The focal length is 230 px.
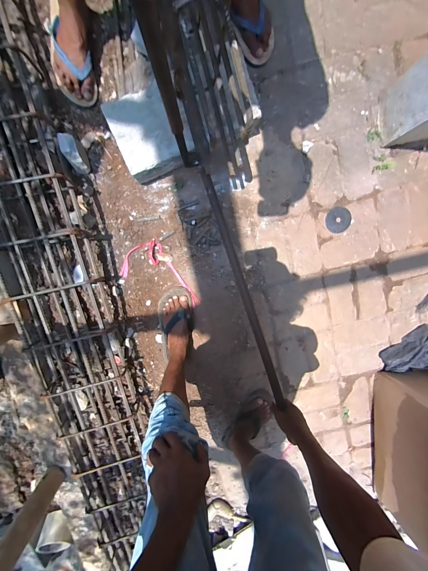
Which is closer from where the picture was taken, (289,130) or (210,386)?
(289,130)

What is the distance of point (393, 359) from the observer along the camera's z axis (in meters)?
0.888

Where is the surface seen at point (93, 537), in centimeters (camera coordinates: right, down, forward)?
(-46.0, 96.3, 83.0)

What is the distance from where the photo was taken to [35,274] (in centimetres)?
73.7

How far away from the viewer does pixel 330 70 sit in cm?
78.5

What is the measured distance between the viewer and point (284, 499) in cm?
46.4

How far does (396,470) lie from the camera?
2.712ft

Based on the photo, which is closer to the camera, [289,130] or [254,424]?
[289,130]

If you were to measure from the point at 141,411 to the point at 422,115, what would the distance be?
48.67 inches

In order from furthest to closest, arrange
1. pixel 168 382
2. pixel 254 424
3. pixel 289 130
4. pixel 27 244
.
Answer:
pixel 254 424
pixel 289 130
pixel 27 244
pixel 168 382

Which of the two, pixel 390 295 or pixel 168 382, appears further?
pixel 390 295

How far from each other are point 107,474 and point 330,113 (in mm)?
1476

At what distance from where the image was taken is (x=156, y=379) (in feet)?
2.781

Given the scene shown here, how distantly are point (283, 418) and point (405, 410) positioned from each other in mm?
531

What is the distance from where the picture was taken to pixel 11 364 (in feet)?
2.399

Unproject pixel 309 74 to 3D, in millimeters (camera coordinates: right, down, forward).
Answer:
(304, -673, 789)

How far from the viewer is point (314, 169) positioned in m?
0.811

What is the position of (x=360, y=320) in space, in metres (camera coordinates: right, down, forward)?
(0.562, 0.139, 0.908)

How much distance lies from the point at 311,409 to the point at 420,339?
485 mm

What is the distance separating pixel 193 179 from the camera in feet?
2.578

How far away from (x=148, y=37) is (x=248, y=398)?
38.47 inches

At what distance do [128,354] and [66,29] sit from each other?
0.942 metres

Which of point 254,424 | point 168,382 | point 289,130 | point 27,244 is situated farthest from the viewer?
point 254,424
